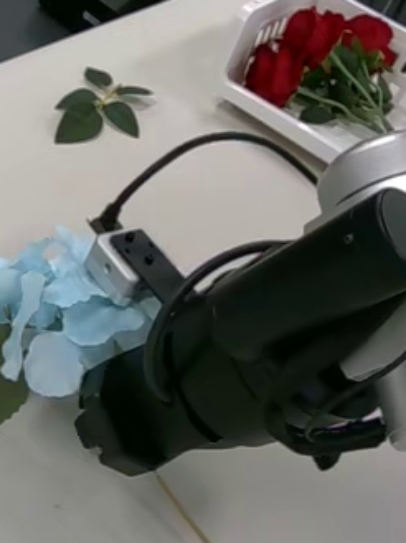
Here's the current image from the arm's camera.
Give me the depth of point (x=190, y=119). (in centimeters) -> 76.5 cm
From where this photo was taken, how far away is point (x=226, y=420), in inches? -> 13.0 in
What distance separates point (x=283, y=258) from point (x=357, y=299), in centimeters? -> 3.5 cm
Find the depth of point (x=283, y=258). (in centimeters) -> 27.5 cm
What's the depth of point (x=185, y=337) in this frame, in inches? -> 13.1 in
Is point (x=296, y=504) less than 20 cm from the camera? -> nope
